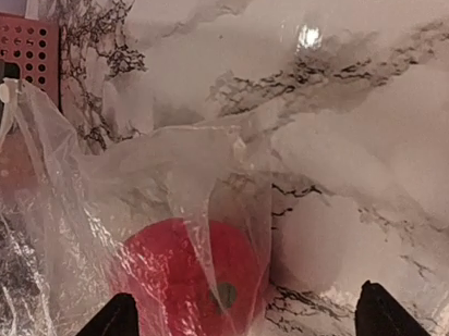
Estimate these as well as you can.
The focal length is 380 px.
On the horizontal axis of the image, the bag @ (179, 241) is positioned relative to the gripper on the left.
The correct sideways move for the gripper to avoid the red fruit @ (159, 271) is to the right.
